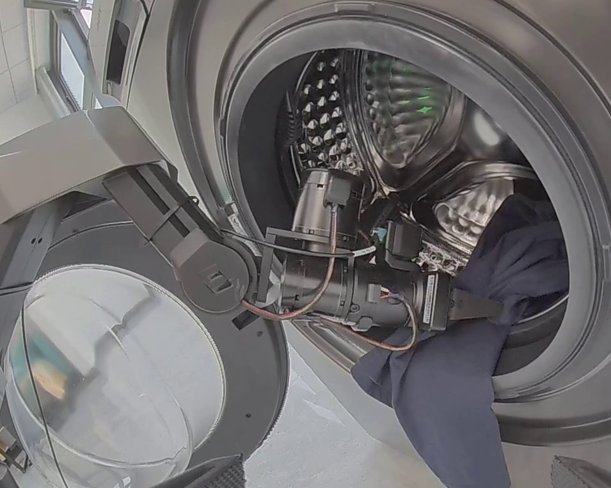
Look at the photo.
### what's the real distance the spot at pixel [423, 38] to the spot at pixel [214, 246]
0.181 m

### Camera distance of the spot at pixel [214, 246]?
0.238 m

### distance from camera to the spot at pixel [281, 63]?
0.192 m

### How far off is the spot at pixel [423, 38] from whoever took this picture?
0.125 m

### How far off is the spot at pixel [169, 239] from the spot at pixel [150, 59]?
0.183 m

